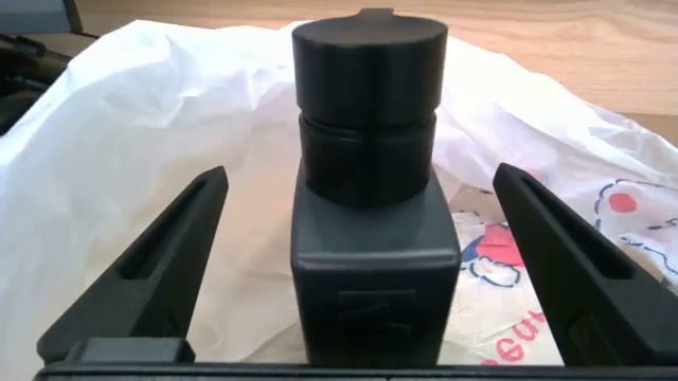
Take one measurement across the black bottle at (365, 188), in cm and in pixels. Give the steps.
True span ≈ 3.2 cm
Opposite edges: (297, 188), (440, 188)
Apparent span = 440 − 297 = 143 px
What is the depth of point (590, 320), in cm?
7.3
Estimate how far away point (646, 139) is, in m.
0.169
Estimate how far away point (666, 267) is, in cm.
15.0
